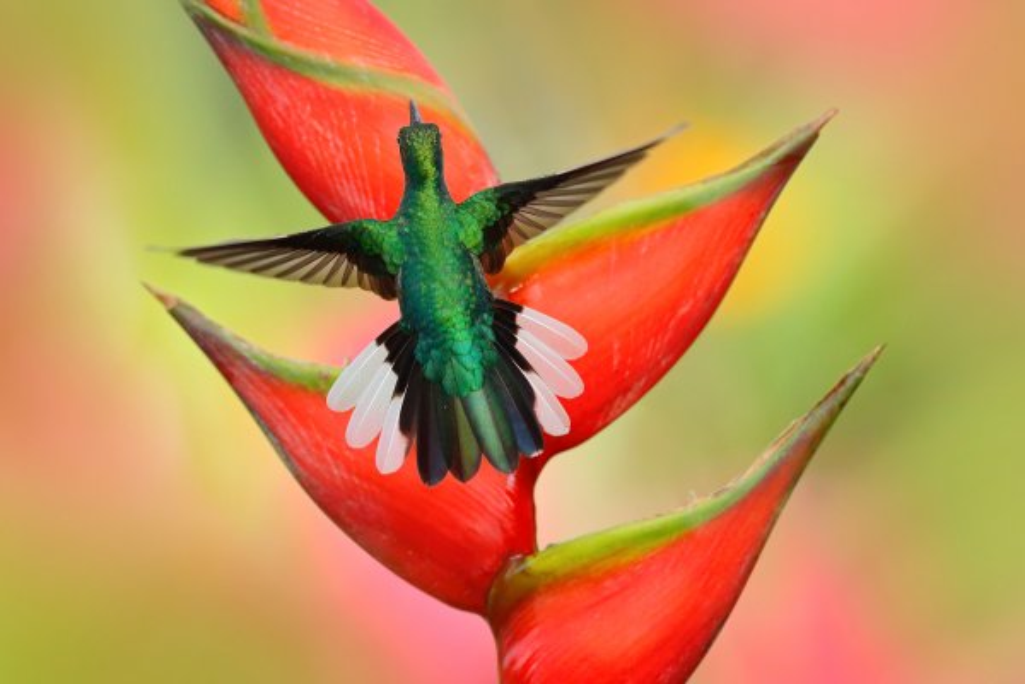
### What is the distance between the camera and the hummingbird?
54.0 centimeters

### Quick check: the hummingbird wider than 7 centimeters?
yes

